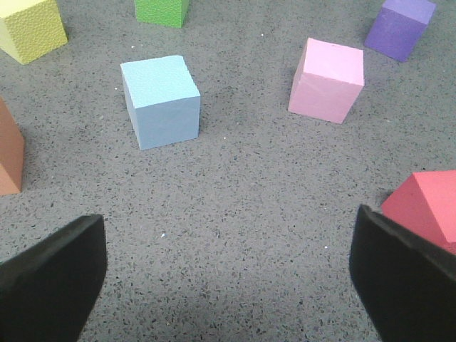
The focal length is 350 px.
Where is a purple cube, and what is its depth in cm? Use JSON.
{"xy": [401, 23], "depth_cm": 44.6}
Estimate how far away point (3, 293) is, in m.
0.061
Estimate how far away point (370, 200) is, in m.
0.341
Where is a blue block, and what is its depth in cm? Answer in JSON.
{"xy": [162, 94], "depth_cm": 30.8}
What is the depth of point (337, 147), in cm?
37.6
